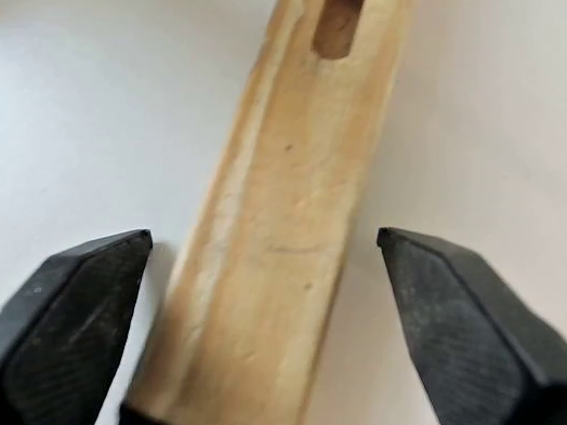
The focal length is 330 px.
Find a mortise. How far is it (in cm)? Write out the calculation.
Location: (341, 13)
Opposite edges: (322, 7), (359, 18)
Size in pixels = √((359 − 322)² + (18 − 7)²) = 39 px
True size ≈ 1.1 cm
Depth = focal length × true size ÷ size in pixels = 330 × 1.1 ÷ 39 = 9.3 cm
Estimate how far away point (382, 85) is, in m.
0.090
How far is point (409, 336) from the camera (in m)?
0.080
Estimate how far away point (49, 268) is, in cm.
6.6
